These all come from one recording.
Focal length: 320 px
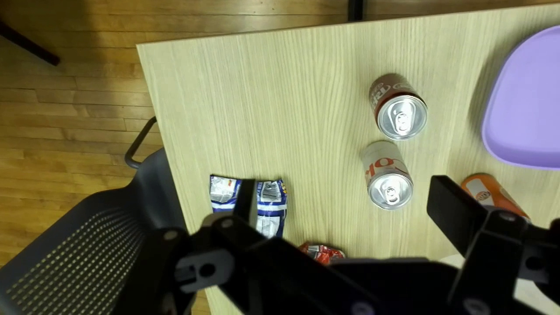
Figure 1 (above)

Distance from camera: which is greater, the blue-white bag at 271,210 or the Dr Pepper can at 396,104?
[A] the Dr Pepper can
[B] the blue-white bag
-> [B]
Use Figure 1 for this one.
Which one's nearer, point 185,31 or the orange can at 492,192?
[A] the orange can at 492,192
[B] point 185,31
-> [A]
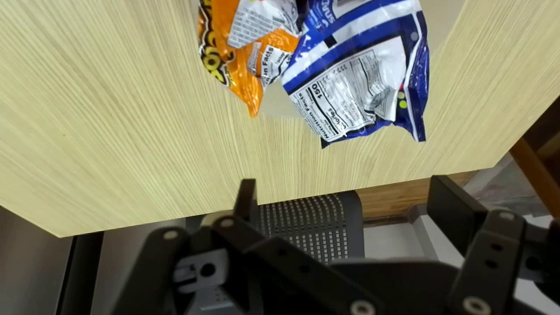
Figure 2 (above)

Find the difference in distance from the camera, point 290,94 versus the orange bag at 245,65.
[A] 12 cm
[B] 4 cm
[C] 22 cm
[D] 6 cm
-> [D]
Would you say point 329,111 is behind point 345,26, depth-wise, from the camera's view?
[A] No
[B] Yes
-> [B]
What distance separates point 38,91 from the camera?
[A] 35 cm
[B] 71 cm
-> [A]
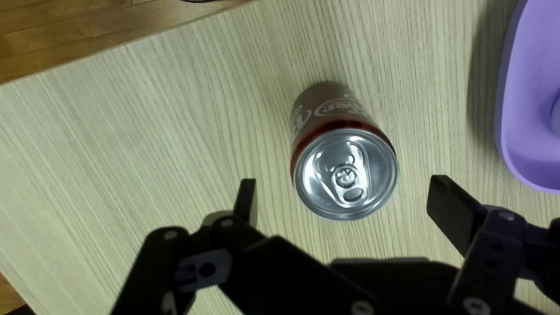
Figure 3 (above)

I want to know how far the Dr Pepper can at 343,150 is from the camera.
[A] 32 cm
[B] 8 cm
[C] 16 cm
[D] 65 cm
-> [C]
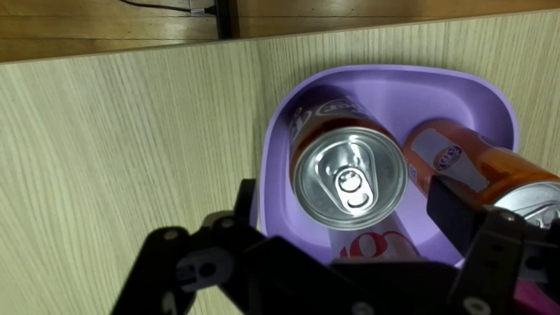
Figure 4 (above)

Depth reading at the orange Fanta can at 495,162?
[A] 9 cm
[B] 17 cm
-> [B]
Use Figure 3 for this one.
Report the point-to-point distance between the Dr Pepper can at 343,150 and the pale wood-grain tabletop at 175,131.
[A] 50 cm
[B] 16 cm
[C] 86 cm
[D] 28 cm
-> [B]
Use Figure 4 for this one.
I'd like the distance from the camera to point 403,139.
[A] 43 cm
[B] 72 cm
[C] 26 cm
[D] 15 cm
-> [C]
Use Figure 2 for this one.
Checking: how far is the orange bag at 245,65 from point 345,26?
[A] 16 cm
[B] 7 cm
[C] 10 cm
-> [B]
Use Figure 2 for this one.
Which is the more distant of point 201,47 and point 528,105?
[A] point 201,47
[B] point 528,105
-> [B]
